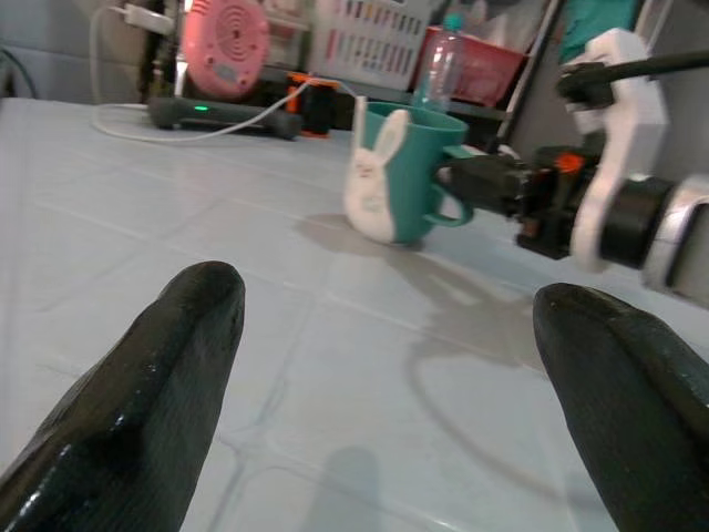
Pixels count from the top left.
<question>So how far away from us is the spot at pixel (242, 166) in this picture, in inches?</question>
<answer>It's about 18.9 inches away.</answer>
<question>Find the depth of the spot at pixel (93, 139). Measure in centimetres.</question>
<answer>Around 47.3 centimetres.</answer>
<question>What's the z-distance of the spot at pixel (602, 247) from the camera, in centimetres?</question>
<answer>About 22.6 centimetres from the camera.</answer>
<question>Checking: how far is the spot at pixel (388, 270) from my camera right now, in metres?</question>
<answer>The spot at pixel (388, 270) sits about 0.315 metres away.</answer>
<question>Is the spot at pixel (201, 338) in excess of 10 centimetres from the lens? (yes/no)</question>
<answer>no</answer>
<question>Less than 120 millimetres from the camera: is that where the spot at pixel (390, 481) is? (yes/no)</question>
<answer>no</answer>
